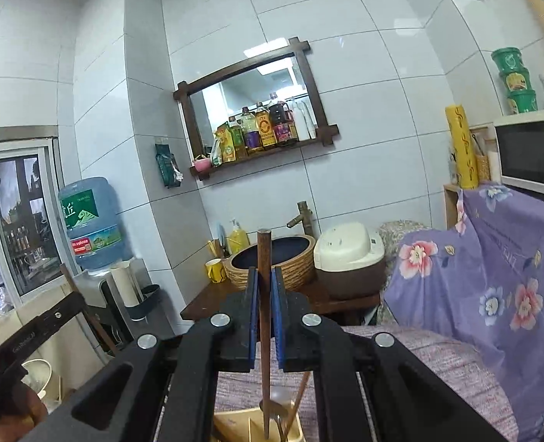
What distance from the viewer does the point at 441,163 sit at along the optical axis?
0.940m

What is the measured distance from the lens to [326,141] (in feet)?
3.356

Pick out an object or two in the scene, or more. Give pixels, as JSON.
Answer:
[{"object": "holder", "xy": [260, 441]}]

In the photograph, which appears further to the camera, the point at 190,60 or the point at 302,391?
the point at 190,60

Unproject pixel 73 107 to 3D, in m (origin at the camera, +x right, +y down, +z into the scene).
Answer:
(-1.153, -0.653, 0.890)

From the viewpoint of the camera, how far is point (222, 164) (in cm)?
110.5

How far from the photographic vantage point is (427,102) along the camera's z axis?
88.1 cm

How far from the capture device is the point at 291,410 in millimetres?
237

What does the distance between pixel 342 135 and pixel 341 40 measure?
52.0 cm

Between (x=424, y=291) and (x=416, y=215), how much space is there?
55.6 cm

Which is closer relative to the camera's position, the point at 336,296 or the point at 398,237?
the point at 336,296

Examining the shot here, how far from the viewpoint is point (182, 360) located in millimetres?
54

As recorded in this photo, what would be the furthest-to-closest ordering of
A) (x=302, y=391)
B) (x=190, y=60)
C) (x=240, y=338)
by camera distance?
(x=190, y=60), (x=302, y=391), (x=240, y=338)

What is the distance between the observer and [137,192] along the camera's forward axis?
2.909 ft

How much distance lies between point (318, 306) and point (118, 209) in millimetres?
951

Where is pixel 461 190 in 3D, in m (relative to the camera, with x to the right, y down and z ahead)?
(0.823, -0.121, 0.775)

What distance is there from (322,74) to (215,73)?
0.550 metres

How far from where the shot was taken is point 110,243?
0.825 m
